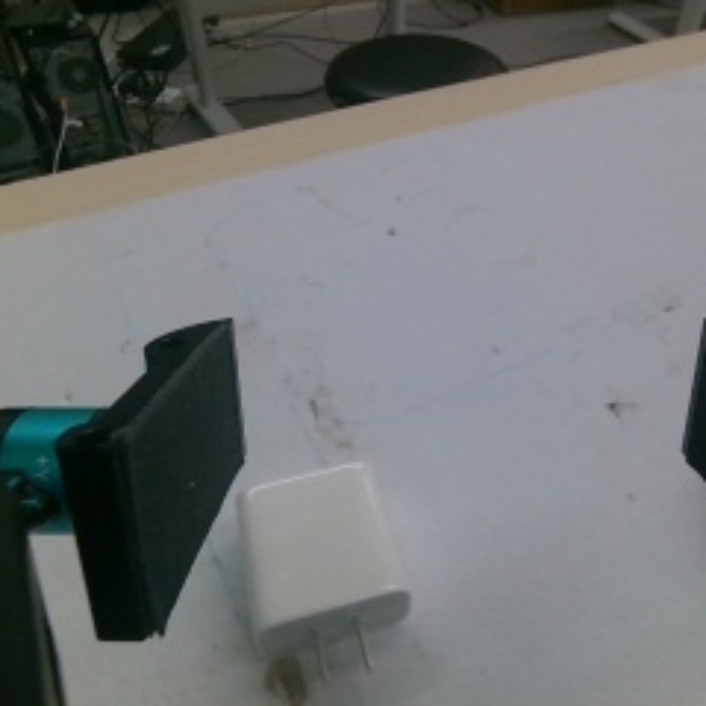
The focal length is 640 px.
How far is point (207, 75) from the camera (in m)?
1.641
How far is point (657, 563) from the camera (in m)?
0.225
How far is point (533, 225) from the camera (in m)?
0.364
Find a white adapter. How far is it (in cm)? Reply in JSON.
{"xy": [327, 592], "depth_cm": 18.5}
